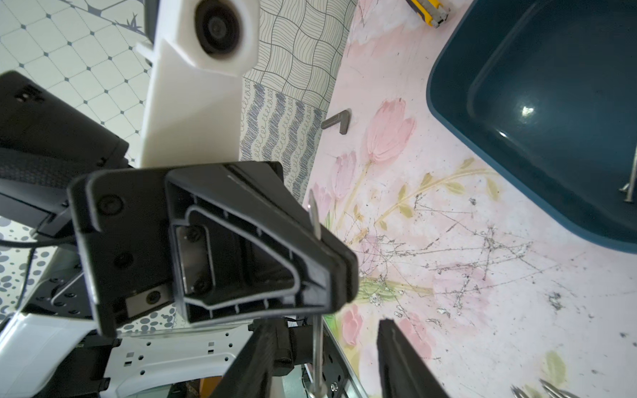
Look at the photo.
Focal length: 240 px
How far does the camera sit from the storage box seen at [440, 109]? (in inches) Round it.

10

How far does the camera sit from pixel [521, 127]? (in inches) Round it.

10

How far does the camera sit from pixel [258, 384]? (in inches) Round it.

3

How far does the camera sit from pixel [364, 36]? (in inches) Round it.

21

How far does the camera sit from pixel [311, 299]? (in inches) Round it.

3

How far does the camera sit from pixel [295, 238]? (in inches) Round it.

3

